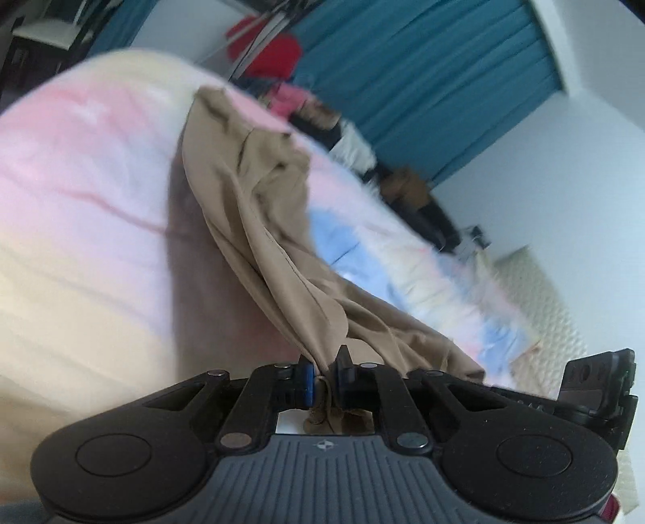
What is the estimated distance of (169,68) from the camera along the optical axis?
1.449ft

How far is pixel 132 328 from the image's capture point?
0.186 metres

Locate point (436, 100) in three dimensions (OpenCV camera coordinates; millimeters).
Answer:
(755, -1236, 1677)

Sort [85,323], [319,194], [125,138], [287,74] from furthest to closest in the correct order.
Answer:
[287,74] > [319,194] > [125,138] > [85,323]

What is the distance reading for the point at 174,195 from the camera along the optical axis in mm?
294

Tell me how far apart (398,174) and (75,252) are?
2097 mm

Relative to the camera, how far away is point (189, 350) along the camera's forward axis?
0.700 feet

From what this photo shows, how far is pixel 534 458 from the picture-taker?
0.145 ft

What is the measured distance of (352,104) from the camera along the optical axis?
1.675 meters

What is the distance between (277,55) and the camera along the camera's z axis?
109.7 centimetres

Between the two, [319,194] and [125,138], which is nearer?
[125,138]

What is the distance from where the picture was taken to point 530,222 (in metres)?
1.655

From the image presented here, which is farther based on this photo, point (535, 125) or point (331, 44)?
point (535, 125)

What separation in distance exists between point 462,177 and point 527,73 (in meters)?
1.097

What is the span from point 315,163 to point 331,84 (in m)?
1.253

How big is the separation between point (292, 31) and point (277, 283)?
170.1cm

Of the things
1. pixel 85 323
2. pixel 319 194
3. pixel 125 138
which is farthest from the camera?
pixel 319 194

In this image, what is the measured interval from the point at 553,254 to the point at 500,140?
3.578 ft

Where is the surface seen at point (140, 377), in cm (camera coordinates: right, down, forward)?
(-12.5, 6.4, 17.0)

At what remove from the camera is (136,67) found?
1.203ft

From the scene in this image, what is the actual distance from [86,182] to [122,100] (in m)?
0.210

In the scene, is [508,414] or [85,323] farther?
[85,323]

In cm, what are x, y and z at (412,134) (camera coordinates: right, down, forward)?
(61.6, -104.4, 189.4)
